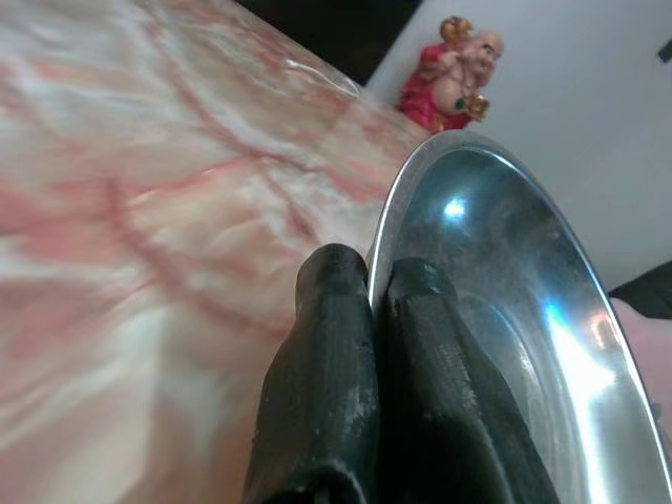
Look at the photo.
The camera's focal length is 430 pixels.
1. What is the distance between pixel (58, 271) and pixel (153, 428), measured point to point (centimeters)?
8.3 cm.
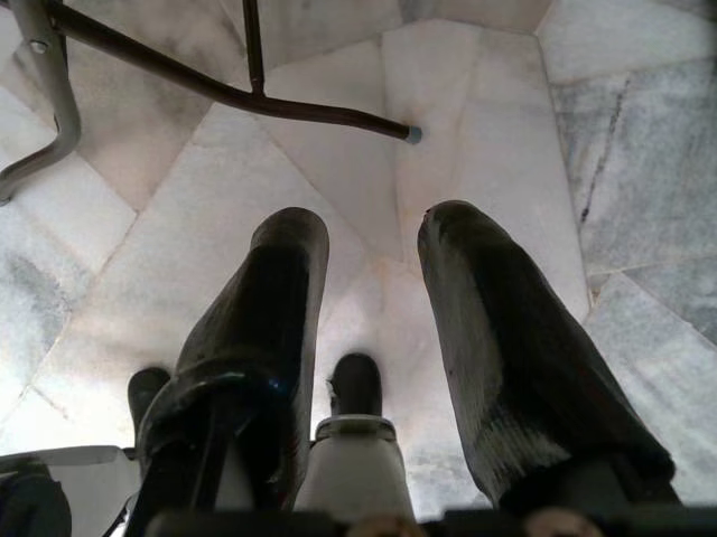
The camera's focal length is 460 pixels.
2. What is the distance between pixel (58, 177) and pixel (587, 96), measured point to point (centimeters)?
81.4 cm.
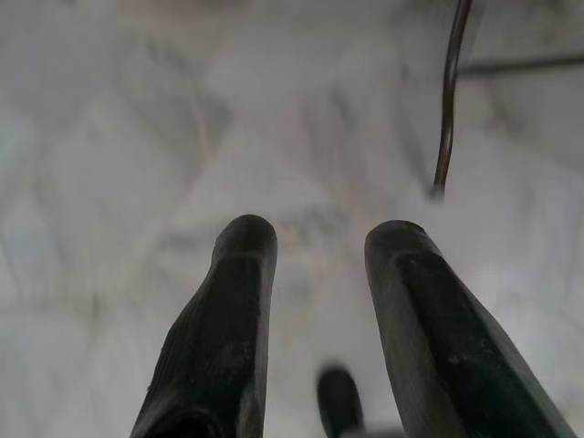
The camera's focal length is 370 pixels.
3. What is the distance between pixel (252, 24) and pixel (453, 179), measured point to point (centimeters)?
59.3 cm.
